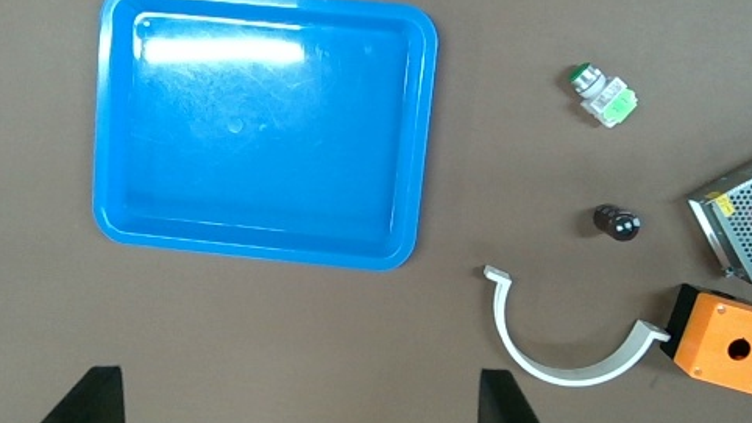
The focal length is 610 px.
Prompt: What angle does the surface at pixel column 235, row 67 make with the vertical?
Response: ~90°.

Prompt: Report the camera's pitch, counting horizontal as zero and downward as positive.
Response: ~79°.

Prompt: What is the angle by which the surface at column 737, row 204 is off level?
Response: ~5°.

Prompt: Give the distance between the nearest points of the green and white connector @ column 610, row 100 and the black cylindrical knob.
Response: ~8cm.

